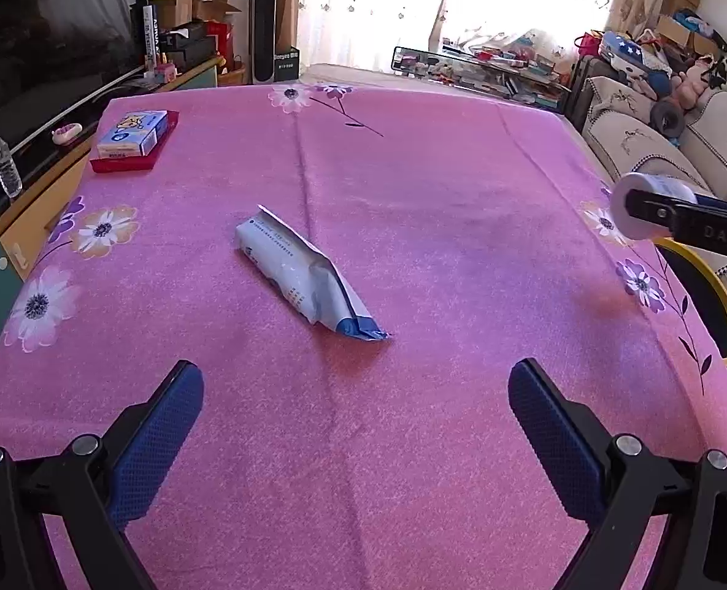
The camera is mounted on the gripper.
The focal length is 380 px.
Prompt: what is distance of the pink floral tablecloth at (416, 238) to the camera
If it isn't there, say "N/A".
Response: The camera is 28.4 centimeters from the pink floral tablecloth at (416, 238).

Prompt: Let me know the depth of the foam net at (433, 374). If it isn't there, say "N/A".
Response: N/A

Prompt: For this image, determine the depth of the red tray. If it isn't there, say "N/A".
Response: It's 29.0 centimeters away.

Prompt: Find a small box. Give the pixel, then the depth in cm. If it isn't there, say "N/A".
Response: (134, 134), 29.3 centimeters

